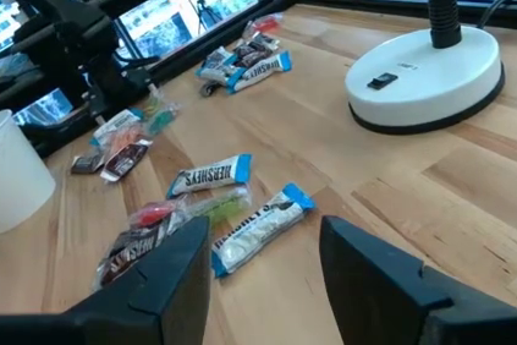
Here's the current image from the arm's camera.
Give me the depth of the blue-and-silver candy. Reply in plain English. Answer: It's 11.7 in away.
